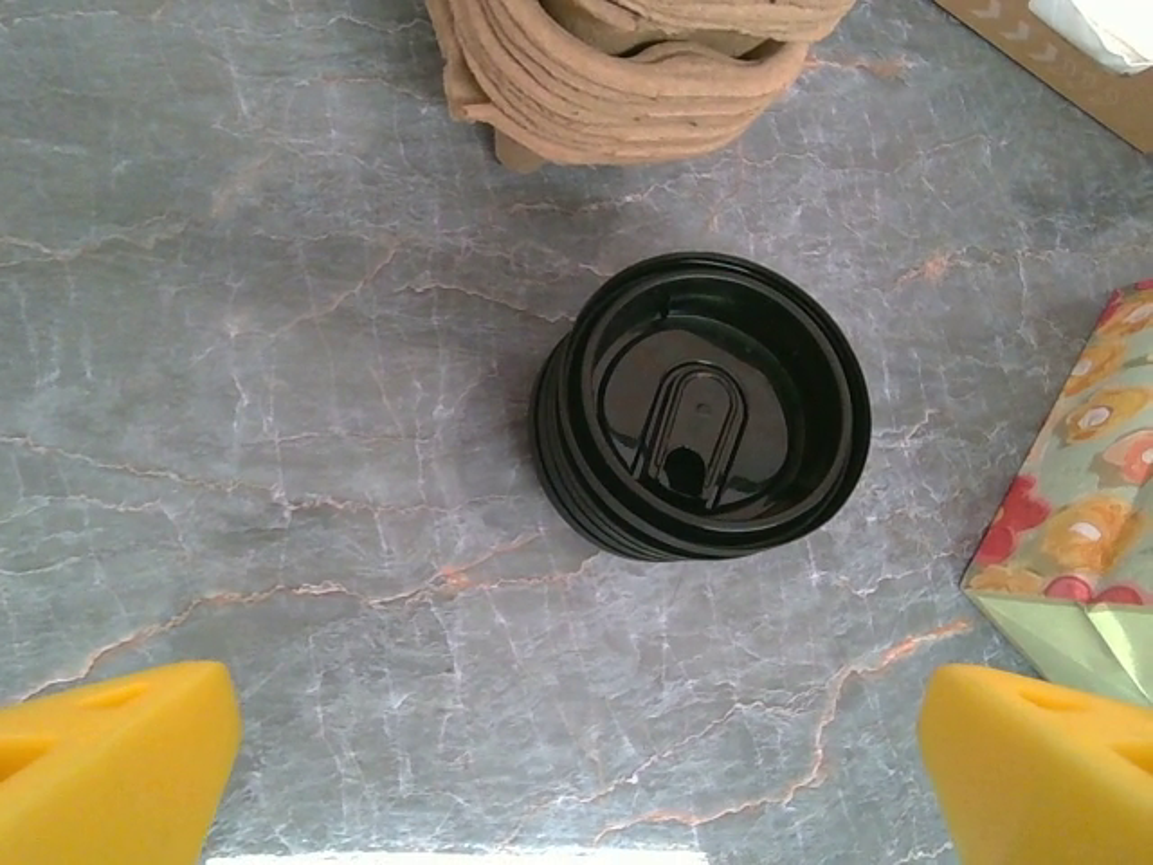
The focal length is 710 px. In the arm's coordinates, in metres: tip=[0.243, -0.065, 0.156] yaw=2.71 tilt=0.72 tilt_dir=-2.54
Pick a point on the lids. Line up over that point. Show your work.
Lids: at (703, 406)
Where the gripper would land: (395, 605)
Error right in the picture ≈ 0.083 m
Error up in the picture ≈ 0.060 m
Picture right, in the arm's axes = (cos(yaw), sin(yaw)) = (cos(2.71), sin(2.71)) = (-0.908, 0.418)
Picture up, in the arm's axes = (-sin(yaw), cos(yaw)) = (-0.418, -0.908)
Move = error right × picture right + error up × picture up = 0.083 × (-0.908, 0.418) + 0.060 × (-0.418, -0.908) = (-0.100, -0.020) m
Goal = tip + move = (0.243, -0.065) + (-0.100, -0.020) = (0.143, -0.085) m
Length of the move = √((-0.100)² + (-0.020)²) = 0.102 m
Lined up already (within 0.02 m)? 0.102 ≥ 0.02, so no
